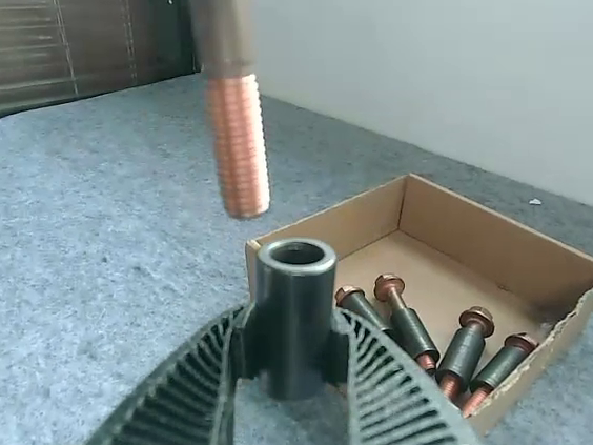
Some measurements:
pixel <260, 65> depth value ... 66.4 centimetres
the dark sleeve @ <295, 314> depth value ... 10.3 centimetres
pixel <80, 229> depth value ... 39.0 centimetres
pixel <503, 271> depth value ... 32.1 centimetres
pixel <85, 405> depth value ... 25.1 centimetres
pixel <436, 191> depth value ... 34.2 centimetres
